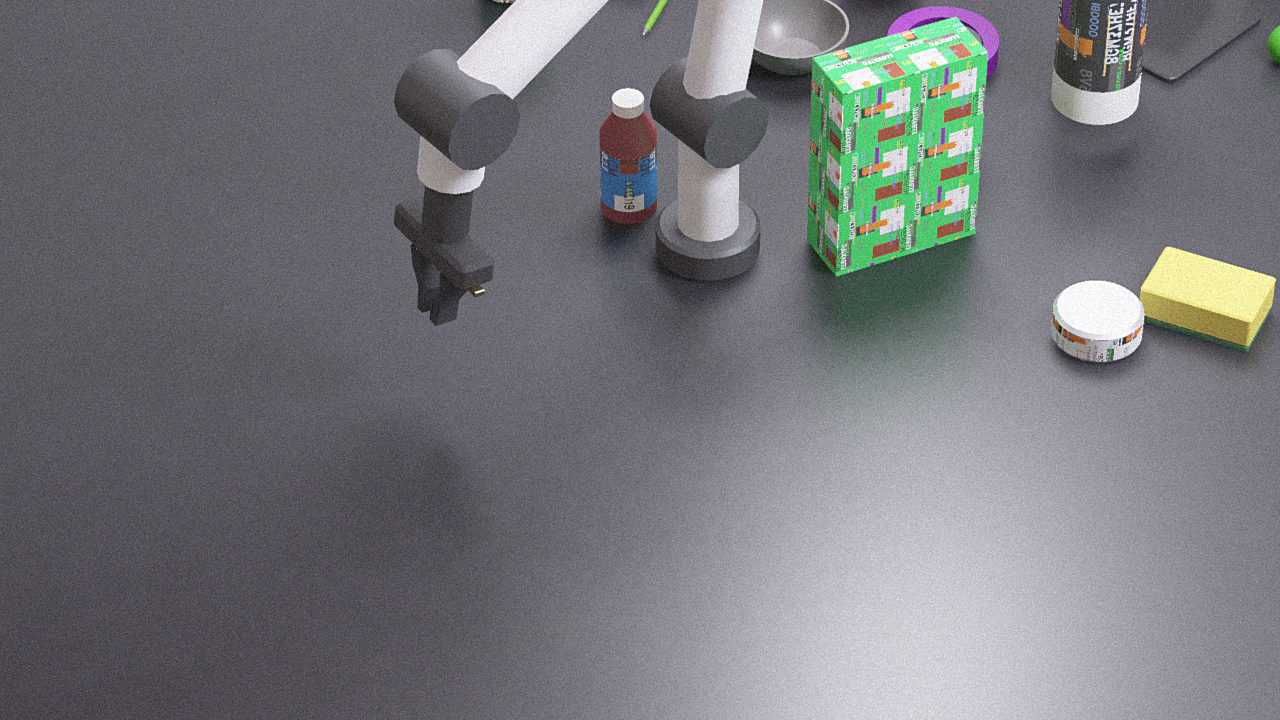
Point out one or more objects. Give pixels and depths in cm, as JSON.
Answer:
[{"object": "box", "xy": [895, 145], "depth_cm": 355.7}, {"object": "phone", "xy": [1193, 36], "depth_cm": 390.7}]

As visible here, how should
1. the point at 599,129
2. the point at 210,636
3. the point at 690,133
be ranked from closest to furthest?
the point at 210,636, the point at 690,133, the point at 599,129

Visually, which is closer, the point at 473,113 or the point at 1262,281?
the point at 473,113

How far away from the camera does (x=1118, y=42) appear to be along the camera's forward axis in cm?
374.4

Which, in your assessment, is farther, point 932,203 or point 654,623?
point 932,203

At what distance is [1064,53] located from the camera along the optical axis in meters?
3.777

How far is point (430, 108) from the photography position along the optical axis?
3.295 metres

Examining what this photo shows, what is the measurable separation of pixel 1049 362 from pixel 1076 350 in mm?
28

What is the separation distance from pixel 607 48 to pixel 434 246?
0.583 m

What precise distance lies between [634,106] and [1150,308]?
52.5cm

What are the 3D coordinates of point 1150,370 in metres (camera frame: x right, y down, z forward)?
(0.475, 0.010, 3.526)

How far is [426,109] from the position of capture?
3298 millimetres

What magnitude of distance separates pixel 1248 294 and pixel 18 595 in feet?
3.830

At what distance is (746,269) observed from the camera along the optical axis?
3633mm

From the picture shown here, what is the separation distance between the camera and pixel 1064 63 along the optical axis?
3.784 m

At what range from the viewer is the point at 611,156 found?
364.5 cm

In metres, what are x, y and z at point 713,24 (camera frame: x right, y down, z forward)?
(0.067, -0.307, 3.471)

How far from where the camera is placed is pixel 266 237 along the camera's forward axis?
3.680 meters
